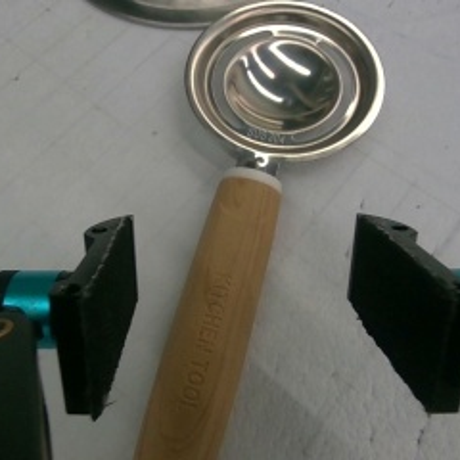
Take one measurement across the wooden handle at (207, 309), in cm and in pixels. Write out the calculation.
True size ~ 2.2 cm
Endpoints: (179, 301), (253, 322)
Size in pixels = sqrt((253 - 179)**2 + (322 - 301)**2) = 77 px
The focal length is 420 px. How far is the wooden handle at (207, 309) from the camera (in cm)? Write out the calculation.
Distance from the camera = focal length * true size / size in pixels = 420 * 2.2 / 77 = 12.0 cm
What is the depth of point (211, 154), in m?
0.16
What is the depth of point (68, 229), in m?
0.15
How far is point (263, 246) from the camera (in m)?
0.13
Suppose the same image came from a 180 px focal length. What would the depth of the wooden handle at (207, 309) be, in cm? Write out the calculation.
Distance from the camera = focal length * true size / size in pixels = 180 * 2.2 / 77 = 5.1 cm
